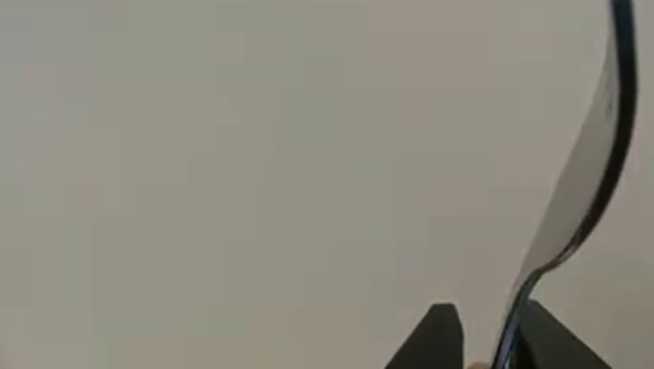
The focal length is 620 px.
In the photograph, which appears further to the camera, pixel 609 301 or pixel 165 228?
pixel 165 228

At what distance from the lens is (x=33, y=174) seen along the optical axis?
0.247 metres

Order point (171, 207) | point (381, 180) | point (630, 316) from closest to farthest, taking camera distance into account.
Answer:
point (630, 316) < point (381, 180) < point (171, 207)

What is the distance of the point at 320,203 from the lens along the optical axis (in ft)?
0.610

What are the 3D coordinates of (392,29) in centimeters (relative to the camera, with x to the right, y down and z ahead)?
(1.9, -4.3, 17.6)

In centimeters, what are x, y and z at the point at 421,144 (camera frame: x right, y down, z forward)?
(2.6, -1.1, 16.9)

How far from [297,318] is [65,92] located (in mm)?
123

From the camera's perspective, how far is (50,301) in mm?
242

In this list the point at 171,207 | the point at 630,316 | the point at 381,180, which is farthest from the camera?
the point at 171,207

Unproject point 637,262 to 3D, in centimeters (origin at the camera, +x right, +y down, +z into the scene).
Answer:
(7.2, 1.8, 13.8)

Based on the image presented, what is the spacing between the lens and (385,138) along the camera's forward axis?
175 mm

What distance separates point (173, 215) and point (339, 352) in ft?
0.248

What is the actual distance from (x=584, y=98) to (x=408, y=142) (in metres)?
0.048

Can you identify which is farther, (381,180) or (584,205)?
(381,180)

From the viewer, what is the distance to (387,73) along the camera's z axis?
6.92 inches

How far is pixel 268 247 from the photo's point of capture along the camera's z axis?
7.68 inches

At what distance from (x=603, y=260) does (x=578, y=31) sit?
0.056m

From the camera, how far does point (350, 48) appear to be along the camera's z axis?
0.600 ft

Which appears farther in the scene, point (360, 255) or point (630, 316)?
point (360, 255)

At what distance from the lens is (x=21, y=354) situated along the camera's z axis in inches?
9.77

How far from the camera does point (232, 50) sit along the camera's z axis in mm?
205

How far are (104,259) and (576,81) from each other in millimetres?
169

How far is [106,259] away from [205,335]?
0.163 feet
